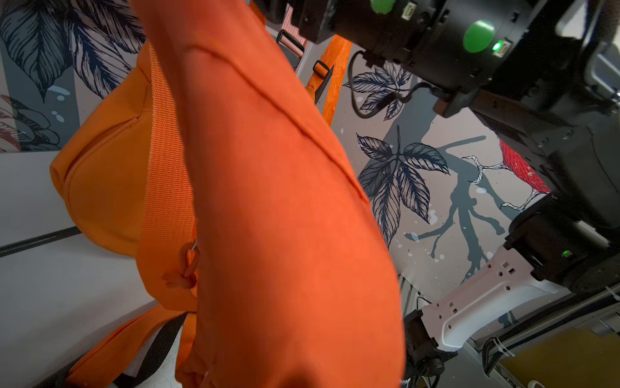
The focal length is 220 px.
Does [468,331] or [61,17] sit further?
[61,17]

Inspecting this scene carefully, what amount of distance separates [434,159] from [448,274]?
33.2 cm

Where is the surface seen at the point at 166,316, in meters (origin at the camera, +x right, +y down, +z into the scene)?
(-0.206, 0.172, 0.316)

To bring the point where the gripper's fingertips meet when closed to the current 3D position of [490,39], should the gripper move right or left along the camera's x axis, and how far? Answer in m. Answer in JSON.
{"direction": "right", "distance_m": 0.104}

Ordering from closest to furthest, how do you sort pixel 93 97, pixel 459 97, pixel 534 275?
pixel 459 97 < pixel 534 275 < pixel 93 97

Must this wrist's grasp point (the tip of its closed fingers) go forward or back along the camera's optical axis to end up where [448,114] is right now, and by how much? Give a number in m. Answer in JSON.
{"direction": "forward", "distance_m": 0.065}

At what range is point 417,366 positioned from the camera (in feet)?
1.29

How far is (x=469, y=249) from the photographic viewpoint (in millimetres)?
614

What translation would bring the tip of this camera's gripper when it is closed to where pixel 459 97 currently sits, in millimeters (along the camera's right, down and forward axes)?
(104, -110, 54)

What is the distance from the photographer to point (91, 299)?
1.022ft

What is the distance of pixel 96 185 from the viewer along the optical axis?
237mm

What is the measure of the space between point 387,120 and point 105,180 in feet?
2.12

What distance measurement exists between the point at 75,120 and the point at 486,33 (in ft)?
2.30

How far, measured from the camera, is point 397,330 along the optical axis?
7.4 cm

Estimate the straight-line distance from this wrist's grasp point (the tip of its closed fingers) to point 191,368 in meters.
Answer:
0.07

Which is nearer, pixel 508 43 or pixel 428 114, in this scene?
pixel 508 43

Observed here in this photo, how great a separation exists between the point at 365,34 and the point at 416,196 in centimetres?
60.2

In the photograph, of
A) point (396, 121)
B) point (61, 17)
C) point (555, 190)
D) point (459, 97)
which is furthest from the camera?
point (396, 121)

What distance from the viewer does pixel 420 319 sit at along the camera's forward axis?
402 millimetres

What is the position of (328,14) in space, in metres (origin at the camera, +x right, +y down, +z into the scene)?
(0.012, -0.095, 0.125)

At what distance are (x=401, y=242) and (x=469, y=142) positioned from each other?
1.104 ft

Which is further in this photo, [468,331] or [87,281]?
[468,331]

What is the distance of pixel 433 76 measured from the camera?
146 mm

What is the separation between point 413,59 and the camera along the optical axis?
140mm

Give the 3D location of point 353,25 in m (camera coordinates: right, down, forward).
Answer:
(0.028, -0.097, 0.138)

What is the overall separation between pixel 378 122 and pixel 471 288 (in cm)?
47.2

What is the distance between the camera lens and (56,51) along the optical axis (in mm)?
395
